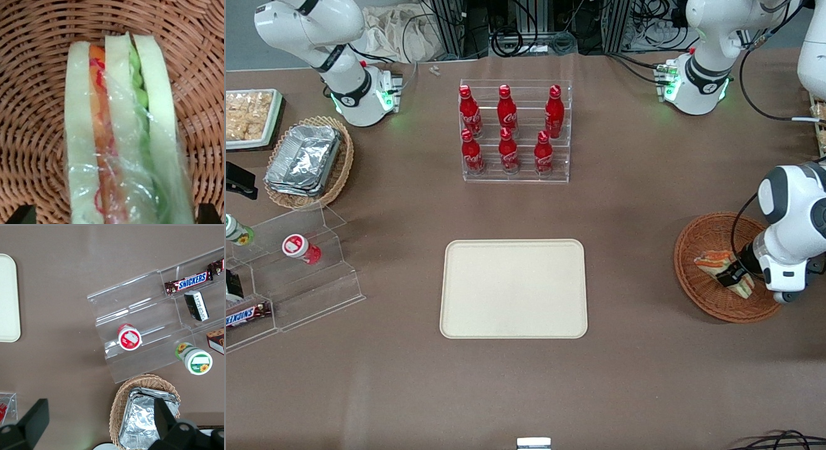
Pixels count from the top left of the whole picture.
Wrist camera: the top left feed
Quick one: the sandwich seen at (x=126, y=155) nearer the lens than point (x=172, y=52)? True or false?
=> True.
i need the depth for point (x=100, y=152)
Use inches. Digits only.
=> 5.8
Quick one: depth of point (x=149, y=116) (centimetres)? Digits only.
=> 15.1
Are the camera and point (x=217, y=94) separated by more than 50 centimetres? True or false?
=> False.
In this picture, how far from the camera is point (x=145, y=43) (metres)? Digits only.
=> 0.169
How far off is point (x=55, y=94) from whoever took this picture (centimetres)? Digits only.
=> 20.9
